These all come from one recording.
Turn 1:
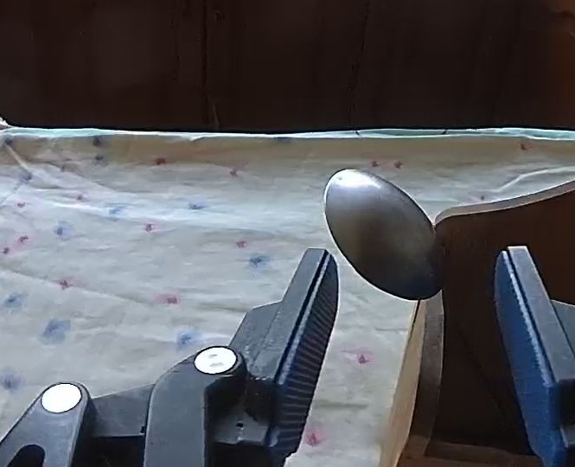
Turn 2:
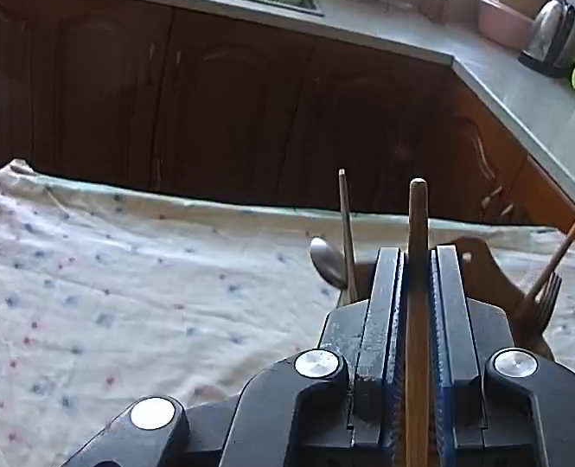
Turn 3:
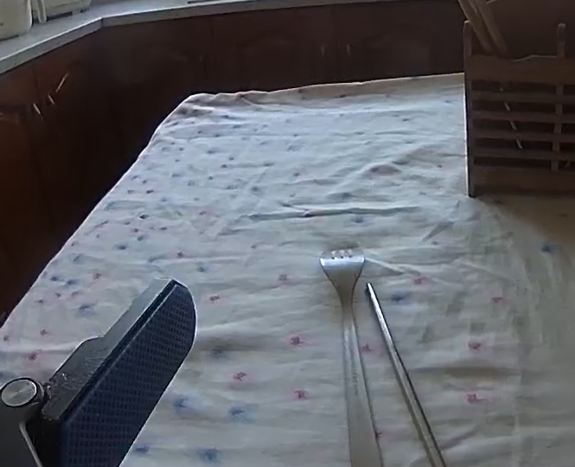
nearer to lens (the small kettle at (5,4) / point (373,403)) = point (373,403)
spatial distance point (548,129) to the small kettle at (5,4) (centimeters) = 149
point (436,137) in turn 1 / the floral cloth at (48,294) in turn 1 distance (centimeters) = 30
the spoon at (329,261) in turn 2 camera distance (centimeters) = 32
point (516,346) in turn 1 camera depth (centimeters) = 9
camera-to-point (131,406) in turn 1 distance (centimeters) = 8
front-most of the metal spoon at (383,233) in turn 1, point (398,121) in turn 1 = metal spoon at (383,233) in turn 1
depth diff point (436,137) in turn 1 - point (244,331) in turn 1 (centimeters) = 30
